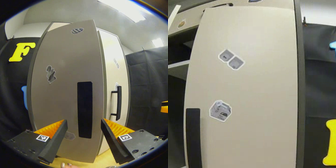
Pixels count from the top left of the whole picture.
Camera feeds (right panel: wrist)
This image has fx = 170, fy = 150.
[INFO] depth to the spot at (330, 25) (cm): 114.2
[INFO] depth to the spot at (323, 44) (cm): 104.6
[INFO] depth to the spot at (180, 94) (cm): 65.2
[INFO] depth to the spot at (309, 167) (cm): 80.6
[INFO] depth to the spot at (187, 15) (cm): 57.0
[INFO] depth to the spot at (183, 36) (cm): 59.5
